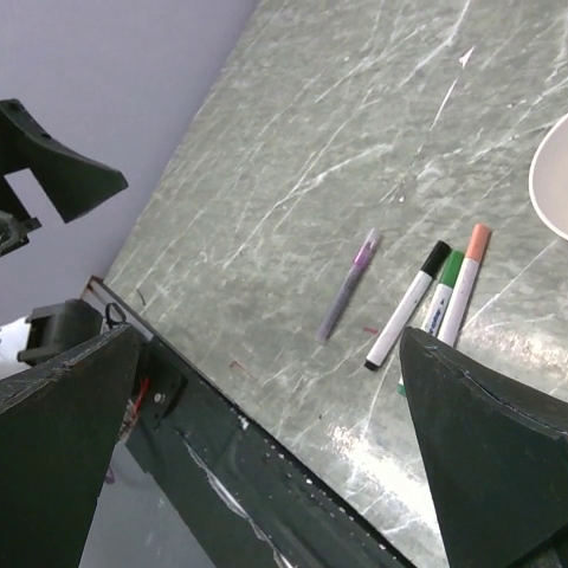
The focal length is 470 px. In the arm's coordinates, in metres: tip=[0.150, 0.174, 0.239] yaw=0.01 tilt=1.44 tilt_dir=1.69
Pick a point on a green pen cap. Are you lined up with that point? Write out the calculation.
Green pen cap: pixel (451, 271)
Spot straight below the gripper: (513, 445)
Gap right in the image ≈ -0.014 m
Gap up in the image ≈ 0.135 m
Image right, in the arm's axes = (cos(yaw), sin(yaw)) = (cos(0.01), sin(0.01)) = (1.000, 0.010)
Image up, in the arm's axes = (-sin(yaw), cos(yaw)) = (-0.010, 1.000)
Move = gap right × image right + gap up × image up = -0.014 × (1.000, 0.010) + 0.135 × (-0.010, 1.000) = (-0.015, 0.135) m
New position = tip + move = (0.150, 0.174) + (-0.015, 0.135) = (0.135, 0.309) m
Distance to move = √((-0.015)² + 0.135²) = 0.136 m
Lined up (within 0.02 m)? 0.136 ≥ 0.02, so no
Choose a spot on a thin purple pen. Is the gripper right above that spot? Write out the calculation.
Thin purple pen: pixel (369, 247)
Spot straight below the gripper: (513, 445)
Gap right in the image ≈ -0.086 m
Gap up in the image ≈ 0.192 m
Image right, in the arm's axes = (cos(yaw), sin(yaw)) = (cos(0.01), sin(0.01)) = (1.000, 0.010)
Image up, in the arm's axes = (-sin(yaw), cos(yaw)) = (-0.010, 1.000)
Move = gap right × image right + gap up × image up = -0.086 × (1.000, 0.010) + 0.192 × (-0.010, 1.000) = (-0.088, 0.191) m
New position = tip + move = (0.150, 0.174) + (-0.088, 0.191) = (0.062, 0.365) m
Distance to move = √((-0.088)² + 0.191²) = 0.210 m
Lined up (within 0.02 m)? 0.210 ≥ 0.02, so no
